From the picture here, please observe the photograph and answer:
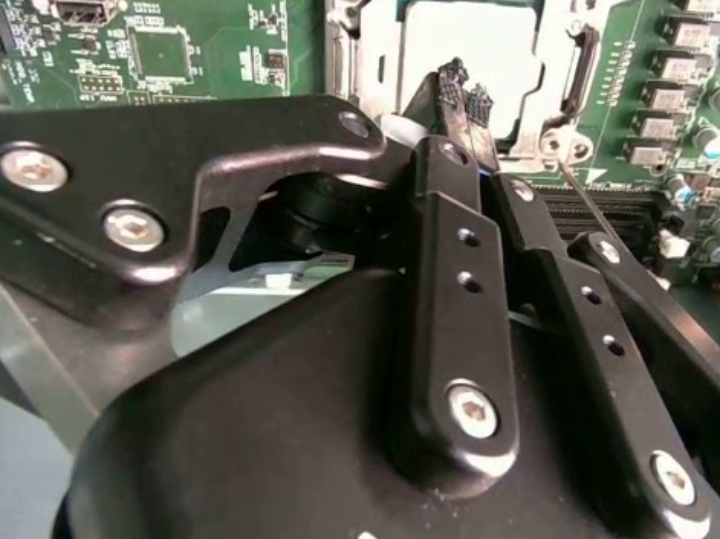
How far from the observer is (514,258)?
0.10 m

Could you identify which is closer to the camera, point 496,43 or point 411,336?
point 411,336

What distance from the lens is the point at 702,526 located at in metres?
0.06

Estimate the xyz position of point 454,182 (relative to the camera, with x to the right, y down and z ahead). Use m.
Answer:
(0.016, -0.015, 0.102)

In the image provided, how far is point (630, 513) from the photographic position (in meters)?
0.06

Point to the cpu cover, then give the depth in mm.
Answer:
[574,52], 174 mm

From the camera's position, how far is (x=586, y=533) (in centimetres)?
6.1

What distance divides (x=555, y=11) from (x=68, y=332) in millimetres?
151

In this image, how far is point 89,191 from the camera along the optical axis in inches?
2.68

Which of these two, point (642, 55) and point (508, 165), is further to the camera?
point (508, 165)

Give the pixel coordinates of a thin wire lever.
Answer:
(575,183)

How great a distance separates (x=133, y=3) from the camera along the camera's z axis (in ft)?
0.56

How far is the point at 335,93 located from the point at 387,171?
8.4 cm

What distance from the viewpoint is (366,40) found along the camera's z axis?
170mm

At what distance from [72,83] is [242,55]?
52 mm

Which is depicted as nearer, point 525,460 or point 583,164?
point 525,460

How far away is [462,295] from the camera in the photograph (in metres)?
0.07

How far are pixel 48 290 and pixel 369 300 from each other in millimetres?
35

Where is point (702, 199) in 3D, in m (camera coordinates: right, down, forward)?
(0.124, -0.026, 0.212)
